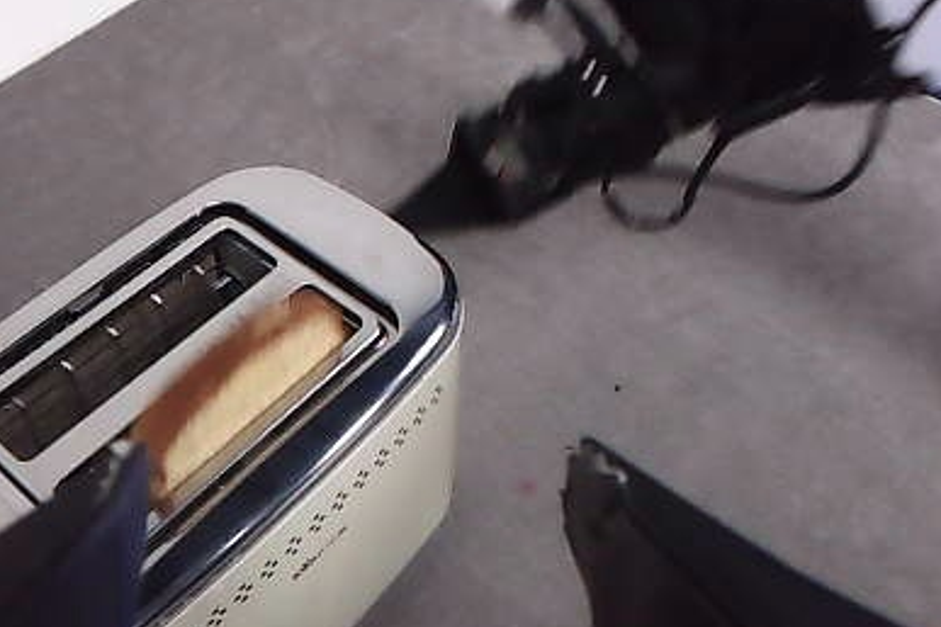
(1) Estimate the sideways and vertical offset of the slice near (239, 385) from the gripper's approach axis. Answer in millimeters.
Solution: left 48 millimeters, down 123 millimeters
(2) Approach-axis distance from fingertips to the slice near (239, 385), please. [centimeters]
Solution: about 27.3 centimeters
